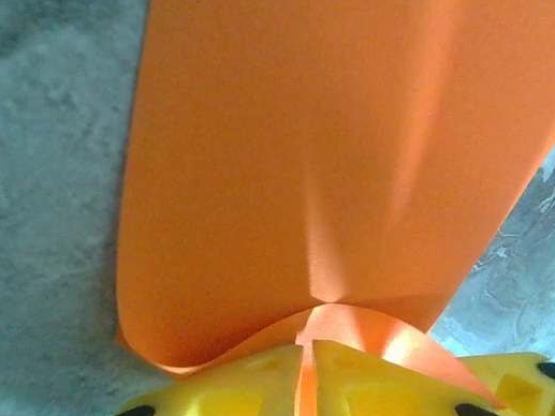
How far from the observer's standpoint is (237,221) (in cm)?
6.2

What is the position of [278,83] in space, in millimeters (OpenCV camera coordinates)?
(0, -16, 53)

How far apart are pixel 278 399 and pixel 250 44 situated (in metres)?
0.051

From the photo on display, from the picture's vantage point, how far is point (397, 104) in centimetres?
6.7

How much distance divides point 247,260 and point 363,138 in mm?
27

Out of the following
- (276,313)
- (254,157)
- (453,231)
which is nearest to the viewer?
(254,157)

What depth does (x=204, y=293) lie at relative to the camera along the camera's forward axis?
0.215ft

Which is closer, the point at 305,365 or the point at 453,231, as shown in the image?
the point at 305,365

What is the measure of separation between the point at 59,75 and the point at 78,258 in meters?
0.022

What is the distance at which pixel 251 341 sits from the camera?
0.078 m

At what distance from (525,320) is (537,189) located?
11.5 centimetres

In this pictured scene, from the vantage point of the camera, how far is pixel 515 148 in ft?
0.321

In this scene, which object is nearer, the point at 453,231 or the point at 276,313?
the point at 276,313

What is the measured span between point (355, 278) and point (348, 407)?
3.0cm

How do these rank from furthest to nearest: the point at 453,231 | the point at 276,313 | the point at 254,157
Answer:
the point at 453,231 → the point at 276,313 → the point at 254,157

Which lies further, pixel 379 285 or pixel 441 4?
pixel 379 285

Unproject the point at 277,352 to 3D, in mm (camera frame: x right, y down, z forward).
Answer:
(0, 28, 82)

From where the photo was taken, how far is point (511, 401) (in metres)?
0.112

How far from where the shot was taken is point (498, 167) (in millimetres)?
98

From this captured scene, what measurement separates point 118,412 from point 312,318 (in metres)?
0.039

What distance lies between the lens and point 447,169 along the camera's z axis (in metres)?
0.086

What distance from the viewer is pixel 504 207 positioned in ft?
0.367

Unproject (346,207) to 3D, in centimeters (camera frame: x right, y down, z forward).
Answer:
(1.2, 0.0, 7.4)
